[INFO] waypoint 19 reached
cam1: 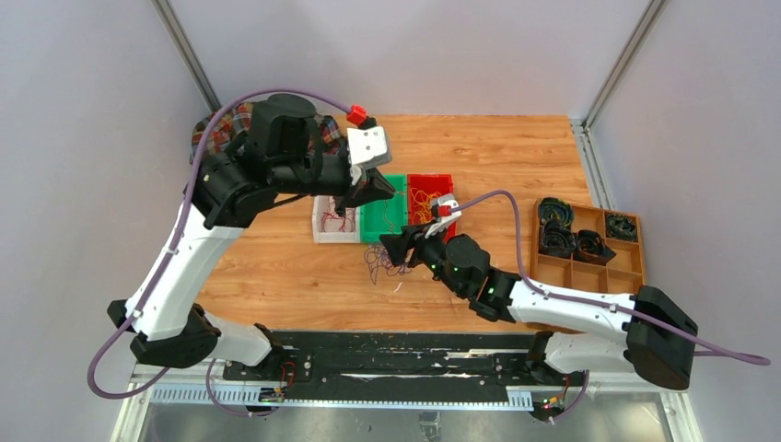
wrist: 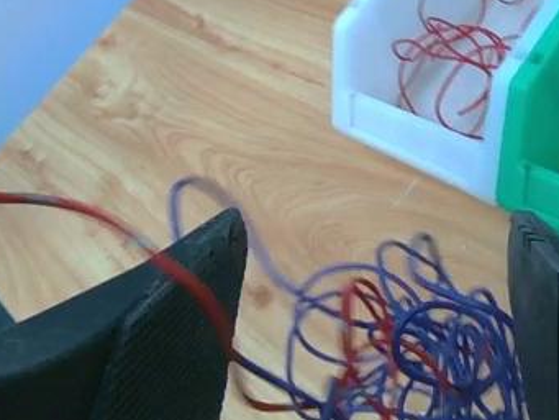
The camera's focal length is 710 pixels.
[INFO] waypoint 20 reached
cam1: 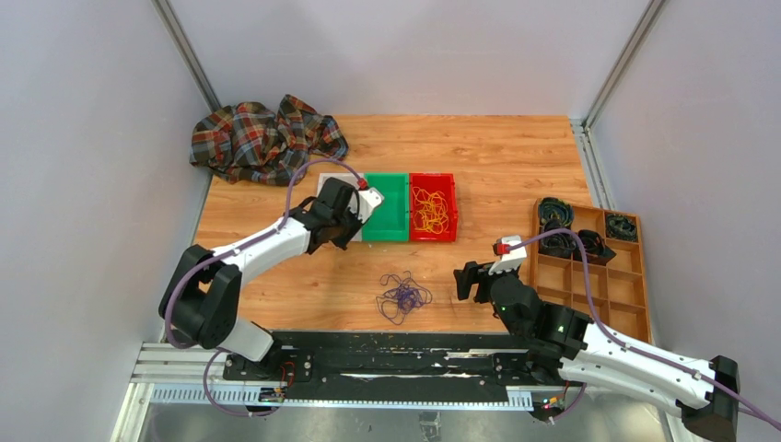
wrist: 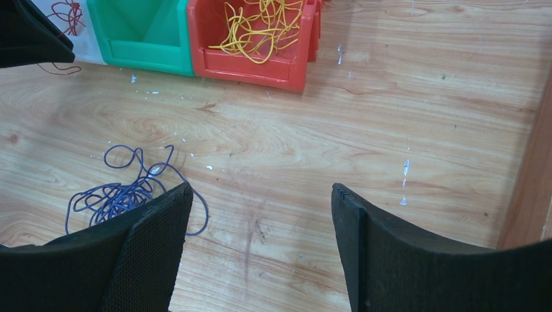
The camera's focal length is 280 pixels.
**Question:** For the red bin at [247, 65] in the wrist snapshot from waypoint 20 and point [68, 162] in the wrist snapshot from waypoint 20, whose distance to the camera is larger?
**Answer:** point [68, 162] in the wrist snapshot from waypoint 20

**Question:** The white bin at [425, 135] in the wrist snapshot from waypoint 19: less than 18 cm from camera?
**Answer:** no

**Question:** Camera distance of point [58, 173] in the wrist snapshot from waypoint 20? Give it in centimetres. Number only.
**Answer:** 32.4

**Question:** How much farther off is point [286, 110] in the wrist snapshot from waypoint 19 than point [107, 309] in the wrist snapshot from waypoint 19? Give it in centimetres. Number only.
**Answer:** 39.6

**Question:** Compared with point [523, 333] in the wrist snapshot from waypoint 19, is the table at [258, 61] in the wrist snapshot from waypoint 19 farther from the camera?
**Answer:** yes

